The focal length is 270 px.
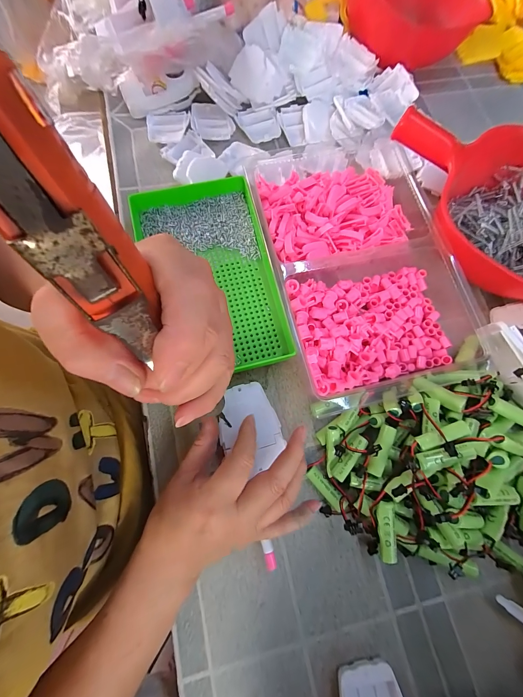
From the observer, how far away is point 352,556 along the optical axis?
0.28 m

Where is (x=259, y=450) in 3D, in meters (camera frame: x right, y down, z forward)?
(-0.002, 0.101, 0.273)

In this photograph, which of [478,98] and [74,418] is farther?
[478,98]

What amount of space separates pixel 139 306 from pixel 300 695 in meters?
0.38

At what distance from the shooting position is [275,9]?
396mm

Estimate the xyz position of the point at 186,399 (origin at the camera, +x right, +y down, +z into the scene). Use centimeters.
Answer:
(-3.9, 2.7, 14.5)

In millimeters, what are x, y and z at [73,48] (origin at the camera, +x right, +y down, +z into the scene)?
(-245, -391, 357)

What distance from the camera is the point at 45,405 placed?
0.20 meters

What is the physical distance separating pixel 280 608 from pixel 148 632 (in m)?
0.12

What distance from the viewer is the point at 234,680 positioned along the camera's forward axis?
0.25m

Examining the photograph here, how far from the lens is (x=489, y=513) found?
0.862 feet

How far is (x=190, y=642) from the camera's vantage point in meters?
0.26

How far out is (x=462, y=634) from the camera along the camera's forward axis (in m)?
0.27

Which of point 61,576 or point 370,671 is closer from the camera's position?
point 61,576

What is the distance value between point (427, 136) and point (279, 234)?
0.20 metres

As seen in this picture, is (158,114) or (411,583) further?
(158,114)

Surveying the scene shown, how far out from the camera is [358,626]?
26.8 cm

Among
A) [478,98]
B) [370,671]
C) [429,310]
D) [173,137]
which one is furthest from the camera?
[478,98]

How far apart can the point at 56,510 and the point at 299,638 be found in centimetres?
25.3

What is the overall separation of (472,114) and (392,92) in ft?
0.66

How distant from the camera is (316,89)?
1.325 feet

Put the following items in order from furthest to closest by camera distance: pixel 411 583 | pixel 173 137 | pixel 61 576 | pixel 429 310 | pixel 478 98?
1. pixel 478 98
2. pixel 173 137
3. pixel 429 310
4. pixel 411 583
5. pixel 61 576

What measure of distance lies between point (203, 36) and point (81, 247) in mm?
491
